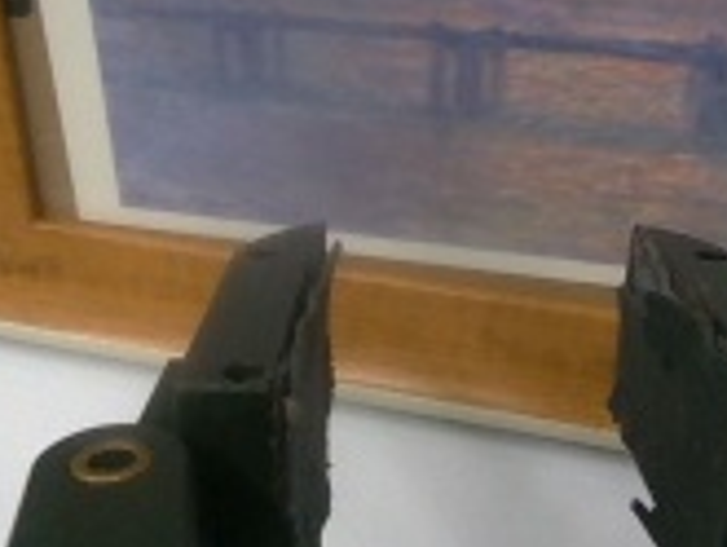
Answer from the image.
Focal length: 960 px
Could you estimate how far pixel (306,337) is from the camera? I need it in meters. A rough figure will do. Roughly 0.09 m
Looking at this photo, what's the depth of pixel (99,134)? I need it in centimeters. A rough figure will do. Roughly 21 cm
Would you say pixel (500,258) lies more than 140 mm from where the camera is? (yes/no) Yes
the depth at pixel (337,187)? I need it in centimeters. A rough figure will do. Roughly 20 cm
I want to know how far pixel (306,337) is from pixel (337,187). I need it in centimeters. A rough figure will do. Roughly 12 cm
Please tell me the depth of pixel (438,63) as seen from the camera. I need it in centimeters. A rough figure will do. Roughly 18 cm
